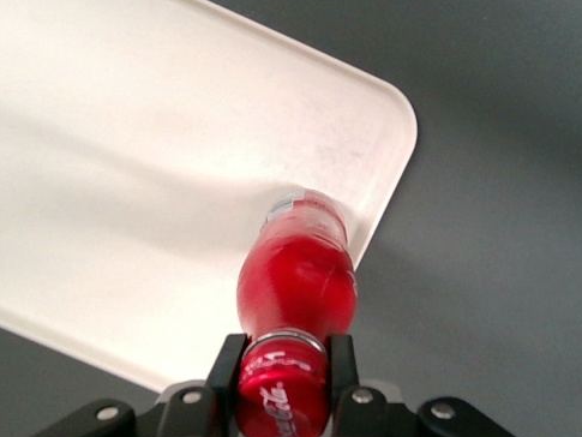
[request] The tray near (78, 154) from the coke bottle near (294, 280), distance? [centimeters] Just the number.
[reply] 21.6
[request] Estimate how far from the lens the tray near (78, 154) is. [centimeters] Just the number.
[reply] 31.3
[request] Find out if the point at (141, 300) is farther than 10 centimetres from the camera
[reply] Yes
